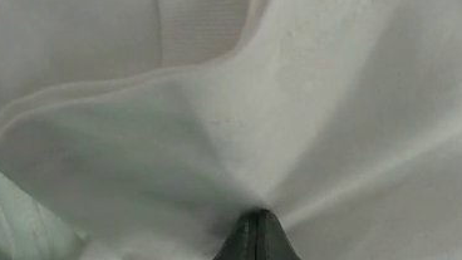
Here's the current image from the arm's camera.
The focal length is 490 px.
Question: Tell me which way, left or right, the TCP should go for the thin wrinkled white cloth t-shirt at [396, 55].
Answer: Right.

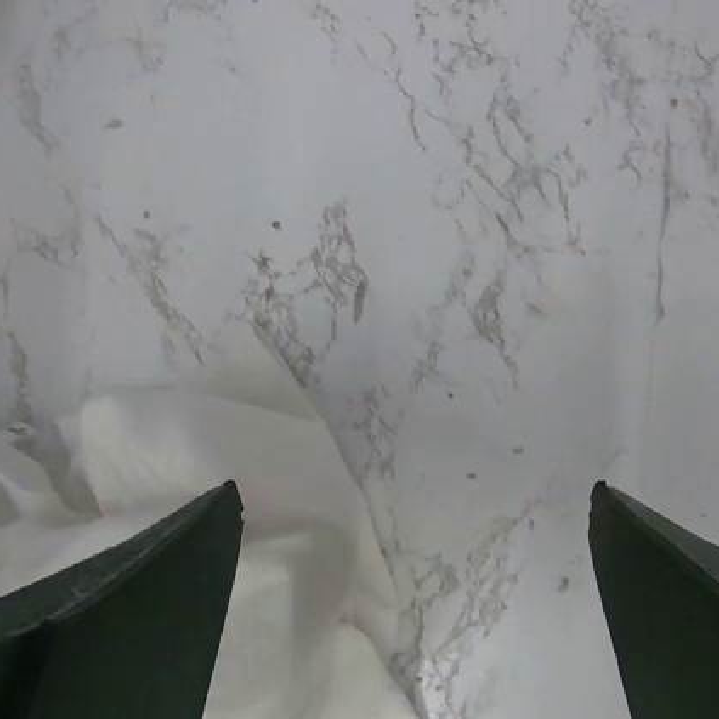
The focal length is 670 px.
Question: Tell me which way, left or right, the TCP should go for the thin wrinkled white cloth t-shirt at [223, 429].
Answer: Left.

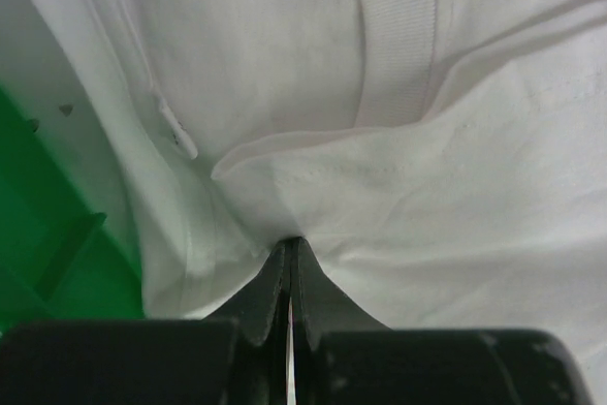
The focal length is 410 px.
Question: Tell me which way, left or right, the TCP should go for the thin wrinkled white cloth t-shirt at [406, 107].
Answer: Right.

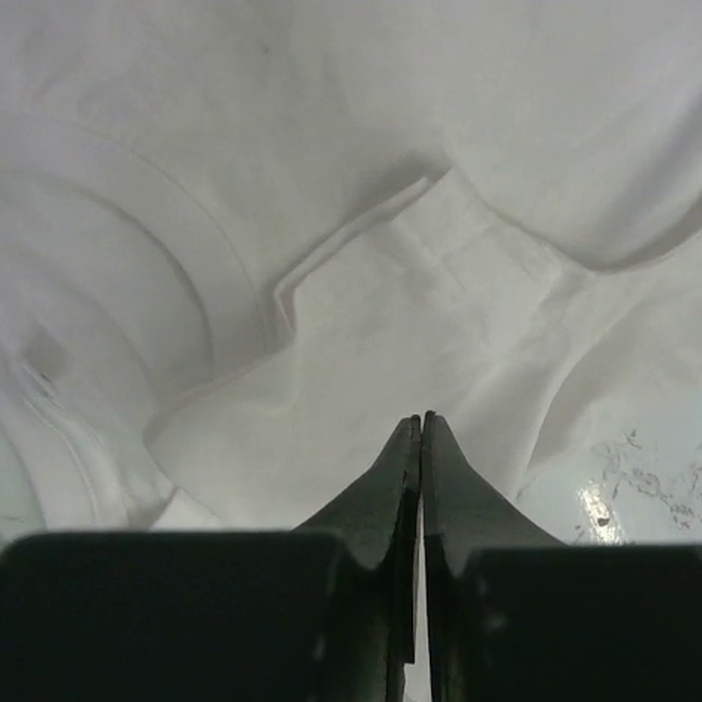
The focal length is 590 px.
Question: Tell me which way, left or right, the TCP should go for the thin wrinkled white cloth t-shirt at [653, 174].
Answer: Right.

